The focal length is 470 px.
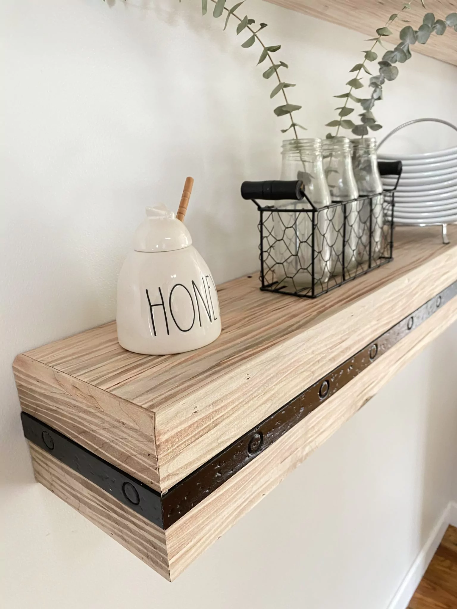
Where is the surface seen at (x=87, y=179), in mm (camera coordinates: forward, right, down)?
(545, -165, -146)

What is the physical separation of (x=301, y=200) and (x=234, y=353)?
26 cm

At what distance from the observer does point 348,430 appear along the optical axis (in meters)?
1.13

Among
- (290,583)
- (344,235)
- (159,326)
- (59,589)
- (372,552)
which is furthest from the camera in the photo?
(372,552)

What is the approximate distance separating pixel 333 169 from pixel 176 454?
513 millimetres

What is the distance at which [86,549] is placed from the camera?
0.61 m

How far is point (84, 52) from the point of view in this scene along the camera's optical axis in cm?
52

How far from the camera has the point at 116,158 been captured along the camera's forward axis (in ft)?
1.87

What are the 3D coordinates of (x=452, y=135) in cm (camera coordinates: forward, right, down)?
(155, 74, -56)

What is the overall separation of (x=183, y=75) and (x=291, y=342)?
15.7 inches

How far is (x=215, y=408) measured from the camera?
0.42 meters

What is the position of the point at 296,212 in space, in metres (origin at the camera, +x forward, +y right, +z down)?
(0.63, 0.09, -0.12)

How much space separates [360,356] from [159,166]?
38 cm

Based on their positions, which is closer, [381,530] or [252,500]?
[252,500]

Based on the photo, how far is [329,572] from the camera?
1159 mm

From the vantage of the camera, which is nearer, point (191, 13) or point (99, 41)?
point (99, 41)

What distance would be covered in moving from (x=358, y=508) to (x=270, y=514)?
460 millimetres

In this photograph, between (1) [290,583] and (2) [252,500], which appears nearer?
(2) [252,500]

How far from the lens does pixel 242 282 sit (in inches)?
29.3

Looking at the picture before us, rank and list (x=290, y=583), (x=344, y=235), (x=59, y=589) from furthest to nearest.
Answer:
(x=290, y=583)
(x=344, y=235)
(x=59, y=589)

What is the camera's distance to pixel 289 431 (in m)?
0.54

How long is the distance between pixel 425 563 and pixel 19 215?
6.35 feet

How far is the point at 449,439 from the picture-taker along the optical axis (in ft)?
6.08
